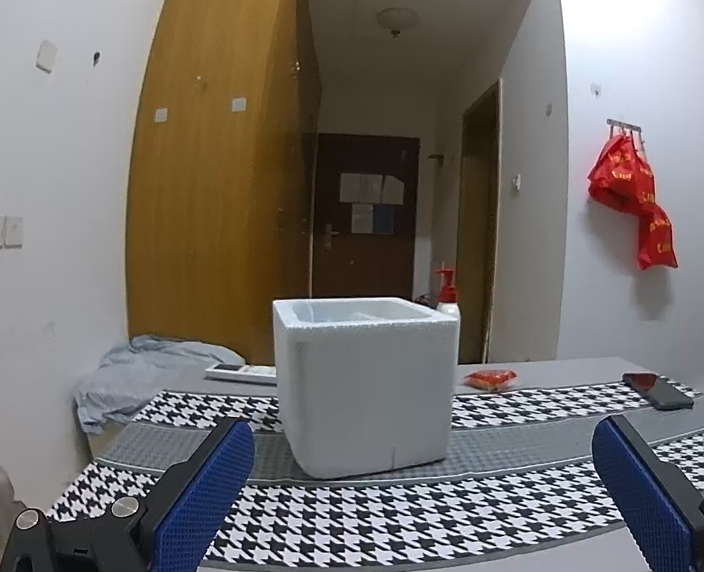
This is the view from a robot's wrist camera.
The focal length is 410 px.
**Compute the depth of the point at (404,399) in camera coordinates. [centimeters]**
It's roughly 39.8 centimeters from the lens.

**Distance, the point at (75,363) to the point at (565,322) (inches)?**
My estimate is 75.6 inches.

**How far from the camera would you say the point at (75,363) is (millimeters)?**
The depth is 1210 millimeters.

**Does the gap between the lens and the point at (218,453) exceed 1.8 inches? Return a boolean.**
true

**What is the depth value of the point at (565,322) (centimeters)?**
I'd estimate 154.1 centimeters.

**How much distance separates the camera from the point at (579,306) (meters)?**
1.533 meters.

